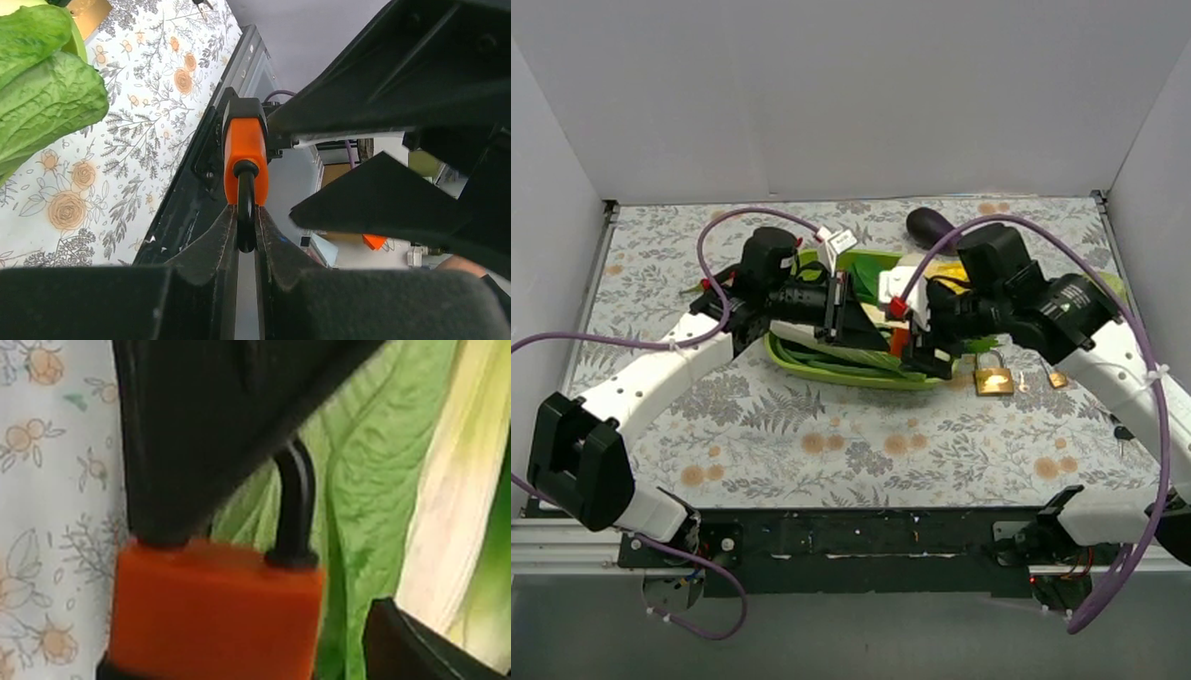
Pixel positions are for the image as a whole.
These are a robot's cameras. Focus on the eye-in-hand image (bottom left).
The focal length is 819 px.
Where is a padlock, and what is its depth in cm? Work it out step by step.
Location: (212, 635)
Endpoints: (114, 589), (321, 608)
Apparent size = √((321 − 114)² + (608 − 589)²) = 208 px
True size ≈ 4.1 cm
Distance from the camera = focal length × true size / apparent size = 819 × 4.1 / 208 = 16.1 cm
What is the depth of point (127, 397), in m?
0.145
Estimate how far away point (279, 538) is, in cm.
16.0
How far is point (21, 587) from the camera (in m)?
0.404
